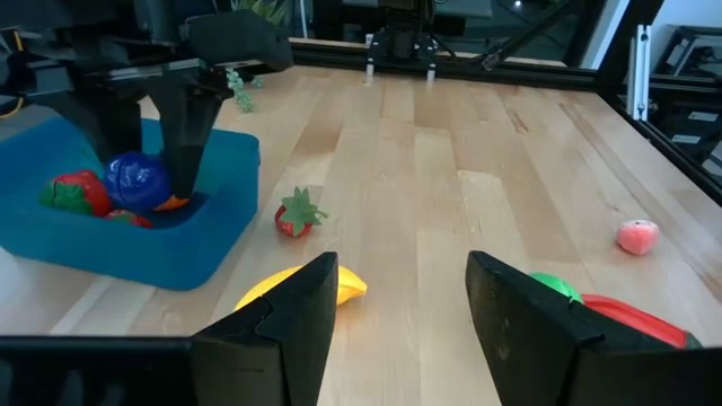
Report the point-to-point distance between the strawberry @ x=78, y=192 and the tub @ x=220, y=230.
A string stretched from the strawberry @ x=78, y=192 to the tub @ x=220, y=230 would measure 12.2 cm.
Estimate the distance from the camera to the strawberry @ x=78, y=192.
The strawberry @ x=78, y=192 appears at a camera distance of 28.1 cm.
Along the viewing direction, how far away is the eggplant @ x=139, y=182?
By my estimate, the eggplant @ x=139, y=182 is 21.8 cm from the camera.
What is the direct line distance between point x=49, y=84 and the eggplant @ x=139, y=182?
From point x=49, y=84 to the eggplant @ x=139, y=182 it is 7.4 cm.
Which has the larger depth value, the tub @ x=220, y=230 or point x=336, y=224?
Of the tub @ x=220, y=230 and point x=336, y=224, the one with the larger depth is point x=336, y=224.
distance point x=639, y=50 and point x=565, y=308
The distance of point x=639, y=50 from point x=565, y=308 is about 67.7 cm.
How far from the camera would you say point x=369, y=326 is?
The depth at point x=369, y=326 is 24.3 cm.
